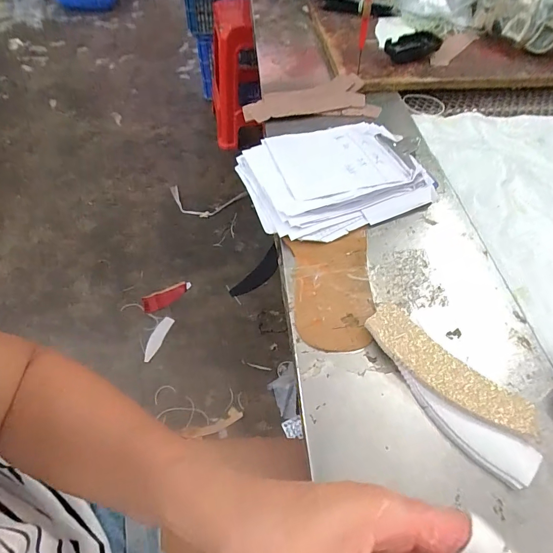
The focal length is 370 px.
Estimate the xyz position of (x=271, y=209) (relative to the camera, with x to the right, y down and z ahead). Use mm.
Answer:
(-6, -77, 428)

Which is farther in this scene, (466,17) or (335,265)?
(466,17)

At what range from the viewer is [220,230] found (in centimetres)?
143.2

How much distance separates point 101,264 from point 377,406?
1.20m

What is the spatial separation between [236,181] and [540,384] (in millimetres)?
1399

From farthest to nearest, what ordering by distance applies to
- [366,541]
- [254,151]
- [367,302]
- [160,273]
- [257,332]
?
1. [160,273]
2. [257,332]
3. [254,151]
4. [367,302]
5. [366,541]

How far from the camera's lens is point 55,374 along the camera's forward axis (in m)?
0.26

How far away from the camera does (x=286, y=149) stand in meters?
0.49

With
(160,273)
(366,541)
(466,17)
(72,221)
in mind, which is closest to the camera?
(366,541)

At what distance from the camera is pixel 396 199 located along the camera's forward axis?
0.46 meters

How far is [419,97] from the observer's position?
2.141 feet

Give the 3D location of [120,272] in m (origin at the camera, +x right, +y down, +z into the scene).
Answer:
(-0.532, -0.014, 1.274)

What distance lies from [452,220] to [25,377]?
45.3 cm

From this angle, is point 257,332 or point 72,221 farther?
point 72,221

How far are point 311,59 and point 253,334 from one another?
758mm

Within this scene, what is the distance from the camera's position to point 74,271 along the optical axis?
50.53 inches

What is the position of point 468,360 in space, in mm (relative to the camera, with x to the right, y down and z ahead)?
(176, 77, 341)

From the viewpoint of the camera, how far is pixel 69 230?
4.624 feet

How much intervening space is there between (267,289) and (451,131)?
2.545 ft

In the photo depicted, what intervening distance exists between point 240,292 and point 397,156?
0.84 metres

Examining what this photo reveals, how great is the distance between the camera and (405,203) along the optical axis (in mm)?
456

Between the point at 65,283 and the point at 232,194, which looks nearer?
the point at 65,283

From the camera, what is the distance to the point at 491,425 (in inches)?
11.67
